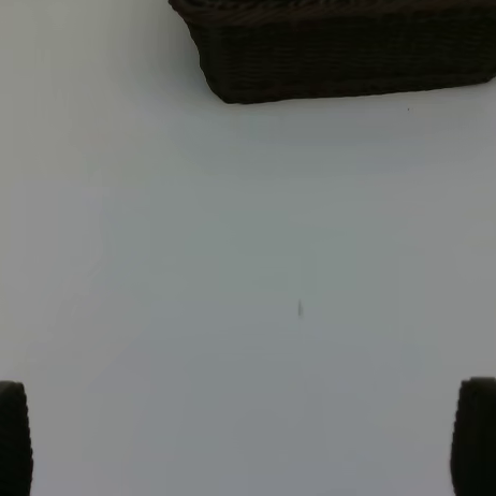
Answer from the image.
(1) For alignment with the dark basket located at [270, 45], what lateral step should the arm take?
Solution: Right by 3.1 cm.
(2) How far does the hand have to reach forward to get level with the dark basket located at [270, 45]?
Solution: 37.7 cm.
